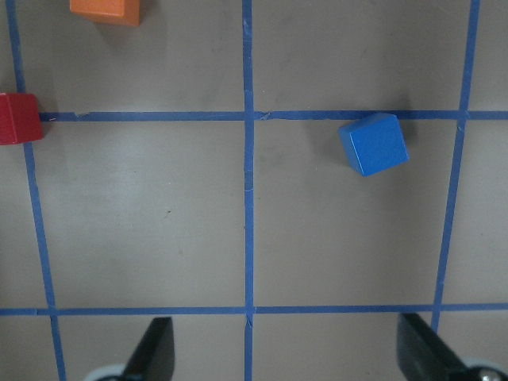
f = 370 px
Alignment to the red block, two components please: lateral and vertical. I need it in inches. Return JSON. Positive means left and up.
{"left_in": 9.8, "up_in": 4.0}
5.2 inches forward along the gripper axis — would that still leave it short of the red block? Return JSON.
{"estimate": true}
